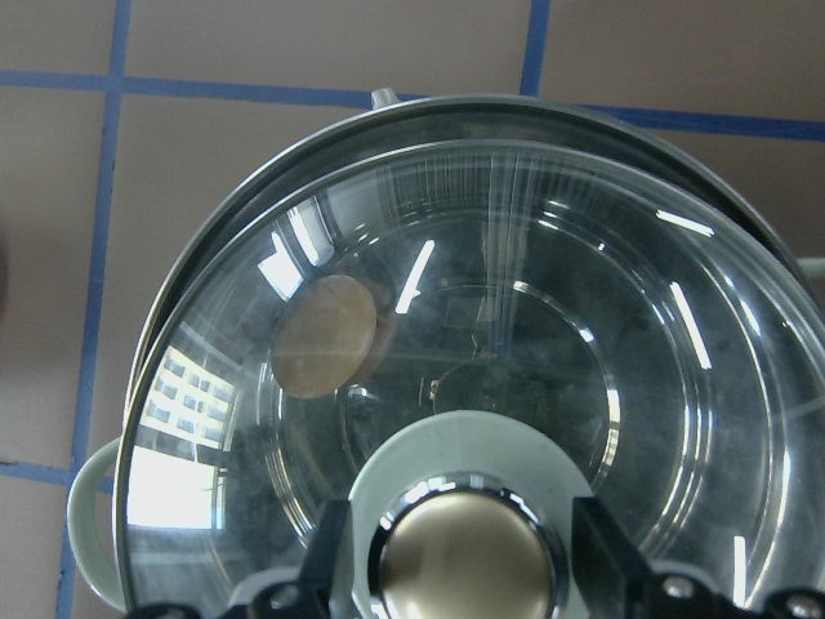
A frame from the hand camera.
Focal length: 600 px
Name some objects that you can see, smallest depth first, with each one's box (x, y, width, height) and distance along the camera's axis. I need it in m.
brown oval object: [380, 491, 174, 128]; 0.135 m
brown oval object: [272, 275, 104, 123]; 0.219 m

